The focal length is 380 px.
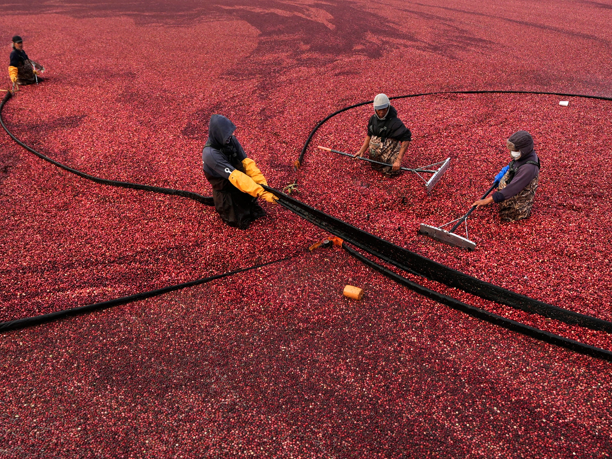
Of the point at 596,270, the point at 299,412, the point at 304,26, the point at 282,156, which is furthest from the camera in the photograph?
the point at 304,26

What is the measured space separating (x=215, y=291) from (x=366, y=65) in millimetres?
8875

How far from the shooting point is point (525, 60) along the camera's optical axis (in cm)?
1083

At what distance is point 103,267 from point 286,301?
233 cm

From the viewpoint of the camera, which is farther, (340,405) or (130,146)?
(130,146)

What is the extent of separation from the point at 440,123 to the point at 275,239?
459 cm

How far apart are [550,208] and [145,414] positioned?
555cm

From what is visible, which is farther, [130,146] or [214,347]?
[130,146]

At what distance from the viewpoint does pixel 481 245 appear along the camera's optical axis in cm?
482

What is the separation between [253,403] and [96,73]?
10424 mm

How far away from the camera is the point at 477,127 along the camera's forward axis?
7461 millimetres

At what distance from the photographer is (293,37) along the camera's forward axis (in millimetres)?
13221

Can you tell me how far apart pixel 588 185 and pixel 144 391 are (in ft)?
21.4

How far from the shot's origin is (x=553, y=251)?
465cm

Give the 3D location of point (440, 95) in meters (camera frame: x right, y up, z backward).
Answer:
(3.10, 3.09, -8.84)

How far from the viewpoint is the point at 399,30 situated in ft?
45.4

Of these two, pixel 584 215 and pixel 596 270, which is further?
pixel 584 215

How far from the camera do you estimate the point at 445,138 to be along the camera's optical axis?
7092mm

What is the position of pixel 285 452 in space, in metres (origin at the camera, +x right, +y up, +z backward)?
(-0.16, -1.75, -2.98)

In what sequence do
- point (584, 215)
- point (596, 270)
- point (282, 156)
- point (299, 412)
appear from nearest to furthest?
point (299, 412) → point (596, 270) → point (584, 215) → point (282, 156)

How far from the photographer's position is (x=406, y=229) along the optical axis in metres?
5.14

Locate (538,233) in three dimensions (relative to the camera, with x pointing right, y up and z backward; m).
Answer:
(2.98, -0.05, -4.93)

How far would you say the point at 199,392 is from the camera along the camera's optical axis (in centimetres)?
339
